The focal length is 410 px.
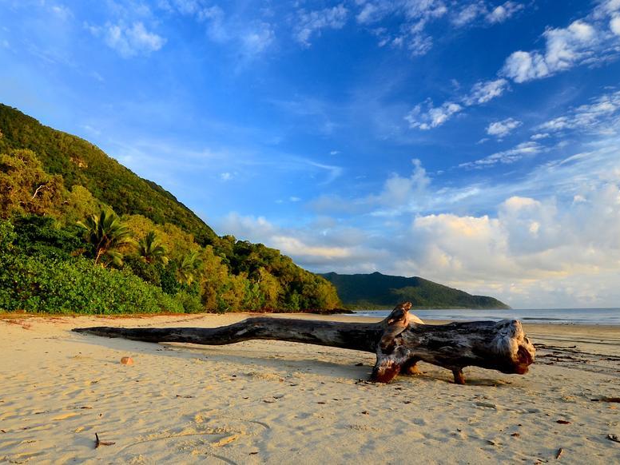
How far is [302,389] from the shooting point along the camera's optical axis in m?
5.55

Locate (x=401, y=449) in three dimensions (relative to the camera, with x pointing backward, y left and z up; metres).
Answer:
(-3.26, -0.68, -1.66)

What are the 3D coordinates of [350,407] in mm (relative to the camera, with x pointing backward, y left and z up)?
(-4647, -417, -1931)

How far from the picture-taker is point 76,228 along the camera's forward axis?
2611 centimetres

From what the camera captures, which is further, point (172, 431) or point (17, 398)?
point (17, 398)

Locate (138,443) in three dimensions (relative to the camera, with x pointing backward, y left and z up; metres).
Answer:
(-2.99, 1.30, -1.59)

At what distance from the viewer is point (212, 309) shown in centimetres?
4433

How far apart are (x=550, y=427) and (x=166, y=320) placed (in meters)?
19.9

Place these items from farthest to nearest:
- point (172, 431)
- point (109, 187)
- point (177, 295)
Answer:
1. point (109, 187)
2. point (177, 295)
3. point (172, 431)

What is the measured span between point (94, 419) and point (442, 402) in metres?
3.90

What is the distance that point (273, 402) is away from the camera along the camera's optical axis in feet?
15.3

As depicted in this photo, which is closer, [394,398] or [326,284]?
[394,398]

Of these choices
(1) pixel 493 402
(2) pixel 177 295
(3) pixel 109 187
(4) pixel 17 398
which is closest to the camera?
(4) pixel 17 398

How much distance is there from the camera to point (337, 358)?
377 inches

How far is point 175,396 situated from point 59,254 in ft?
72.4

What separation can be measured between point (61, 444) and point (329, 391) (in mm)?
3400

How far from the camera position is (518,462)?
3.13 meters

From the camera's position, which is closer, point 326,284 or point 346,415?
point 346,415

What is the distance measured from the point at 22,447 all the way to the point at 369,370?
6.04 meters

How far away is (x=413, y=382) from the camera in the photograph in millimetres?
6757

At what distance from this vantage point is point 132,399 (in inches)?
175

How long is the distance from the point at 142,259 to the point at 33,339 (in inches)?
956

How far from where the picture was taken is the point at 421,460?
3052 millimetres
